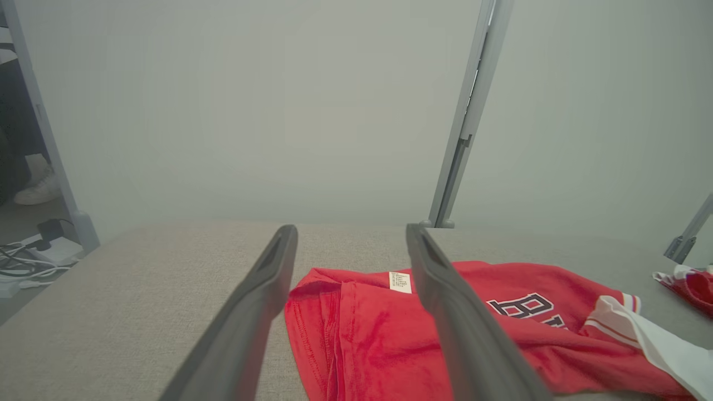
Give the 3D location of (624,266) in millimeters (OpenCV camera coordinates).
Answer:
(470, 94, 463)

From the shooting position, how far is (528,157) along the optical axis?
0.781m

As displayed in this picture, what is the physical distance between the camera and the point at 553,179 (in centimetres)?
82.2

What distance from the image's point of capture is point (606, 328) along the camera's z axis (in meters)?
0.264

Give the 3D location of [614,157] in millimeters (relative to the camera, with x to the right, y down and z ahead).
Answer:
(784, -170, 804)

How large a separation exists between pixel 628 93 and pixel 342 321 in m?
0.988

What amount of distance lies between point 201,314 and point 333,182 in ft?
1.674

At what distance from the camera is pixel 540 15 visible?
61.5 cm

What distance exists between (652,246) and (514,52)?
96.5cm

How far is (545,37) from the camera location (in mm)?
638

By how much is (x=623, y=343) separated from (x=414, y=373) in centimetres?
21.0

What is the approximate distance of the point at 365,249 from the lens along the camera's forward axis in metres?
0.426

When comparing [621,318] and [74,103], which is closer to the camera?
[621,318]

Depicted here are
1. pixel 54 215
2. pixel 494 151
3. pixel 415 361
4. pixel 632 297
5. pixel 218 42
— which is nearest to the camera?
pixel 415 361

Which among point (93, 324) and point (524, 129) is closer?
point (93, 324)

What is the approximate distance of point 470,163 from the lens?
2.545ft

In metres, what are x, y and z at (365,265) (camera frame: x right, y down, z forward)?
(0.012, 0.074, 0.384)

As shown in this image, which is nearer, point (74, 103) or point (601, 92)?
point (74, 103)

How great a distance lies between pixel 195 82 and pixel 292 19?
0.834 feet

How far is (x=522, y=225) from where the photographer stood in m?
0.884

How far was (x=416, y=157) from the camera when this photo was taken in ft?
2.450

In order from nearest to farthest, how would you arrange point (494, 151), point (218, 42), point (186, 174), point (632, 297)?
point (632, 297), point (218, 42), point (186, 174), point (494, 151)

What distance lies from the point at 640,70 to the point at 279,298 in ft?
3.530
